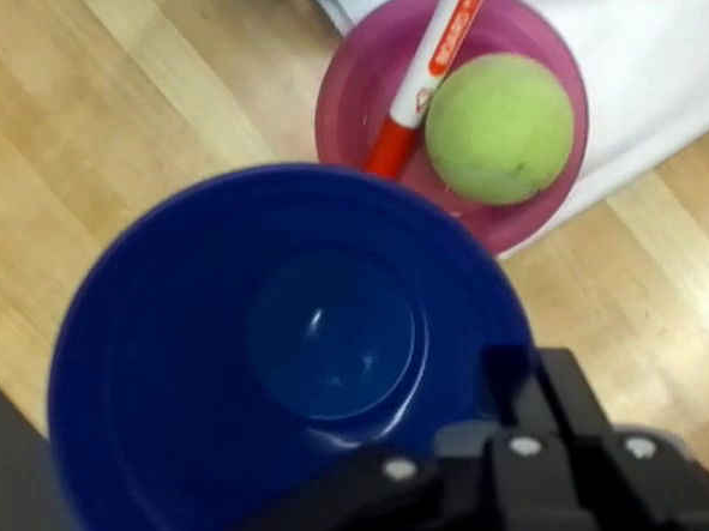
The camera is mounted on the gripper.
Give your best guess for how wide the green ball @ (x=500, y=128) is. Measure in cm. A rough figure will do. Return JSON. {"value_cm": 6}
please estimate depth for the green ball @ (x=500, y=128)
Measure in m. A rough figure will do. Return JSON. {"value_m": 0.36}
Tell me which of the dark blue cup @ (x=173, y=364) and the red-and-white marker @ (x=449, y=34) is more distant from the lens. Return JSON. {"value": "red-and-white marker"}
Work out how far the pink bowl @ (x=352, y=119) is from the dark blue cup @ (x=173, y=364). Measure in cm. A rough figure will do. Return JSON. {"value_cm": 23}
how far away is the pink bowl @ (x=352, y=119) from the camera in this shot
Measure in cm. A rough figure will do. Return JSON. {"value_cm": 41}
